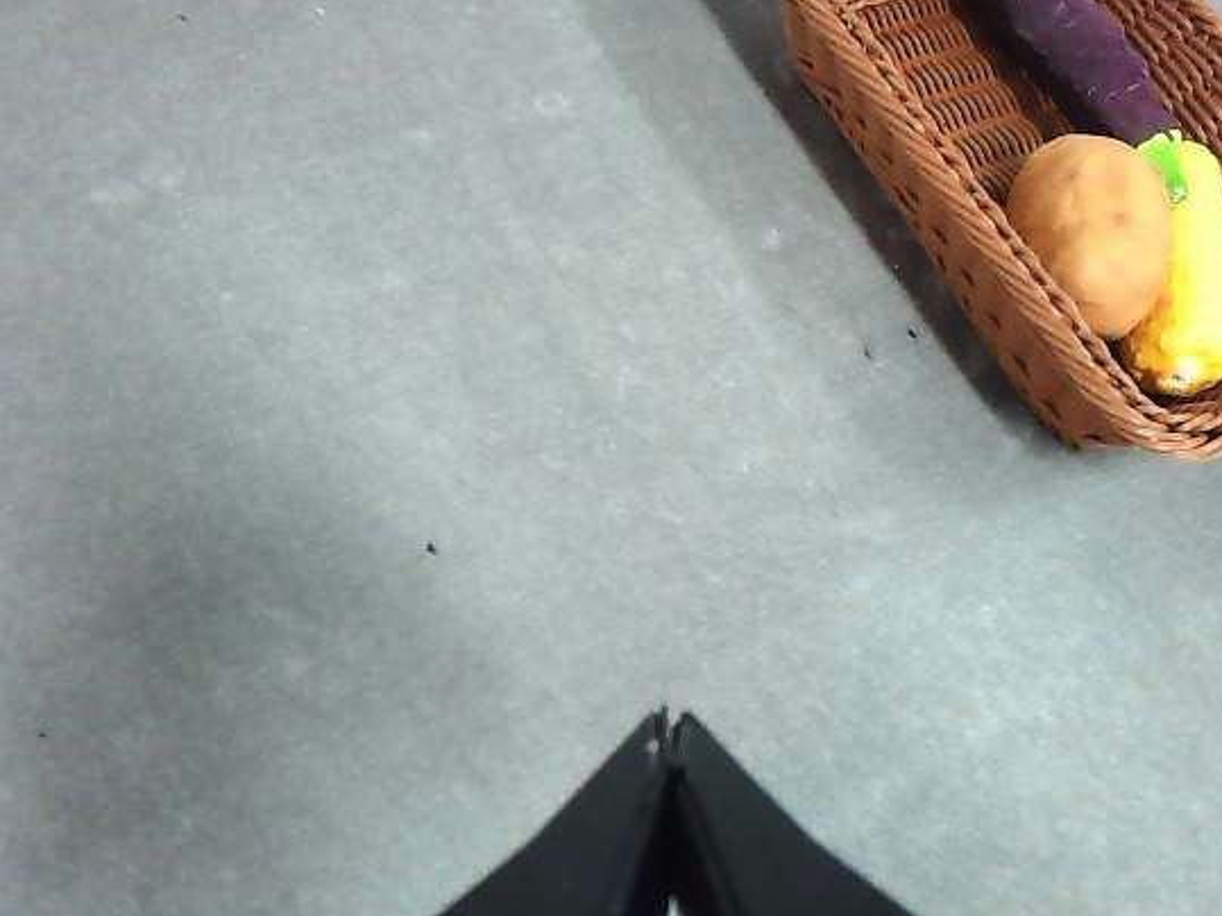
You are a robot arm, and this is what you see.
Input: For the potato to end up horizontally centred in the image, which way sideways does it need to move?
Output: Left.
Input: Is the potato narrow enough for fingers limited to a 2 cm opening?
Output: No.
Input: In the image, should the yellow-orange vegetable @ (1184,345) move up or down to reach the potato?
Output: Up.
